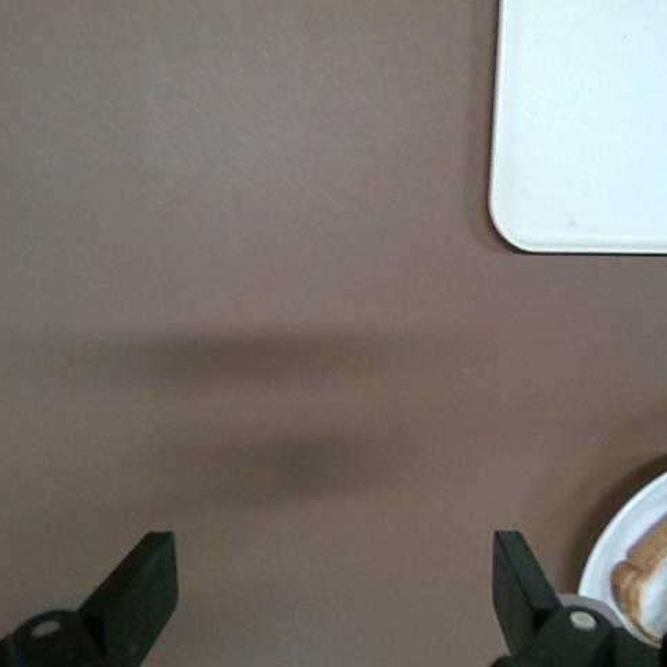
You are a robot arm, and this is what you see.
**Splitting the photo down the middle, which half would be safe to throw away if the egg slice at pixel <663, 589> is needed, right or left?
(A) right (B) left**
B

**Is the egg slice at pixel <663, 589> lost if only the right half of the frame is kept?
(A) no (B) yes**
A

